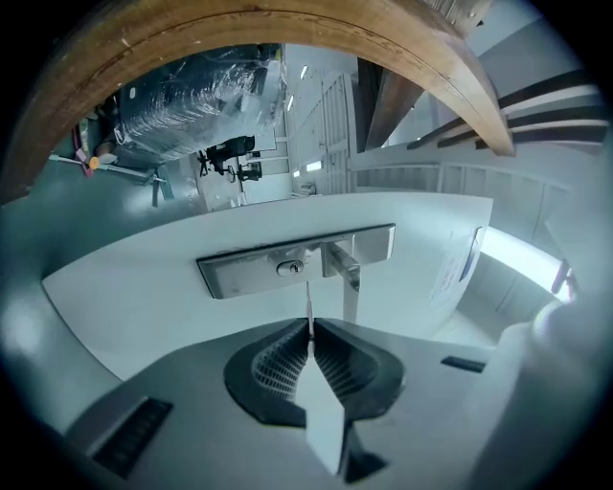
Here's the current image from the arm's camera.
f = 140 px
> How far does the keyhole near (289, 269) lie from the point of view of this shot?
0.219 metres
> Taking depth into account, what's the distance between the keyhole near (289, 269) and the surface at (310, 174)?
4.341 metres
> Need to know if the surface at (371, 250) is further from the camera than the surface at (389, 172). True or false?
false
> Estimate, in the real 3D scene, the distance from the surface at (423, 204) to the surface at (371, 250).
0.180 metres
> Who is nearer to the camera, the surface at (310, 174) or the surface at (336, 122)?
the surface at (336, 122)
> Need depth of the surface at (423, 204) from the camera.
0.273 metres
